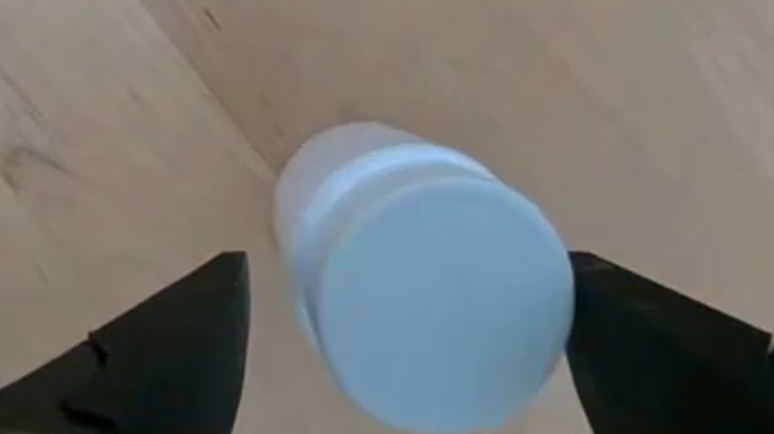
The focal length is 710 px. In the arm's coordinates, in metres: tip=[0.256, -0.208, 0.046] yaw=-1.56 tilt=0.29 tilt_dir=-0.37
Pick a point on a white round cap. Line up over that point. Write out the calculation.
White round cap: at (443, 295)
Where the gripper would land: (400, 276)
Error right in the picture ≈ 0.001 m
Error up in the picture ≈ 0.003 m
Picture right, in the arm's axes = (cos(yaw), sin(yaw)) = (cos(-1.56), sin(-1.56)) = (0.011, -1.000)
Picture up, in the arm's axes = (-sin(yaw), cos(yaw)) = (1.000, 0.011)
Move = error right × picture right + error up × picture up = 0.001 × (0.011, -1.000) + 0.003 × (1.000, 0.011) = (0.003, -0.001) m
Goal = tip + move = (0.256, -0.208) + (0.003, -0.001) = (0.259, -0.209) m
Distance to move = √(0.003² + (-0.001)²) = 0.003 m
Already lined up (within 0.02 m)? 0.003 < 0.02, so yes
